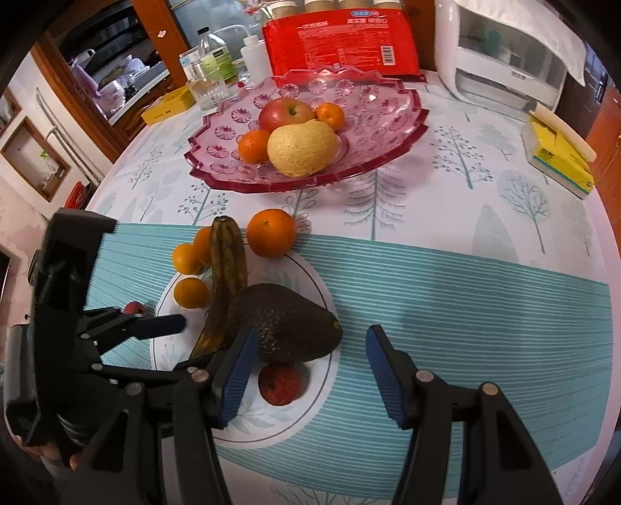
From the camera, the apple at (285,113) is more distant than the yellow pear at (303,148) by 3 cm.
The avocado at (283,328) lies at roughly 15 cm from the camera.
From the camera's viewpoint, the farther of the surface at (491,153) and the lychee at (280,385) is the surface at (491,153).
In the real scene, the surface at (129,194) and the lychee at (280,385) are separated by 44 cm, point to point.
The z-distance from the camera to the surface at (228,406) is 7 cm.
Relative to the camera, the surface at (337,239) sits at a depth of 22 cm.
